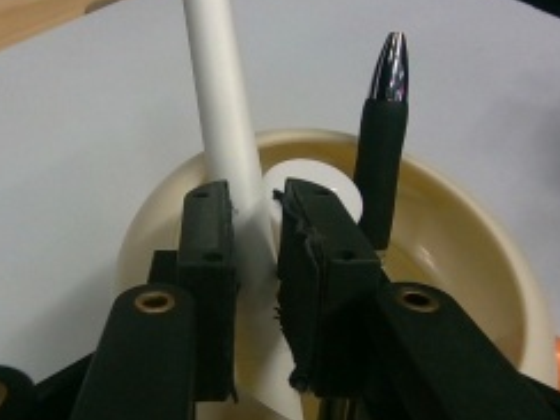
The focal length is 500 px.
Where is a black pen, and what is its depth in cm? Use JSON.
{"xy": [386, 104], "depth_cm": 12.1}
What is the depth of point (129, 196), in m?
0.244
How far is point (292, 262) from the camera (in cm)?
8.8
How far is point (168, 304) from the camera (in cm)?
7.0
